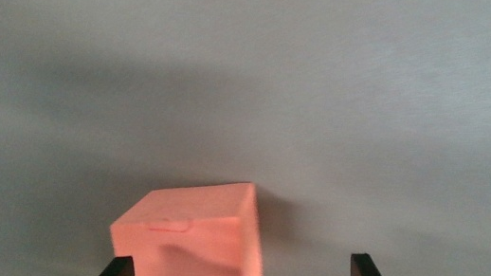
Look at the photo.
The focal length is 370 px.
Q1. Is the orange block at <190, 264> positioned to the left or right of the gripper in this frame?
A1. left

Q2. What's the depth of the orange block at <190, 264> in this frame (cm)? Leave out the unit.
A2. 16.1

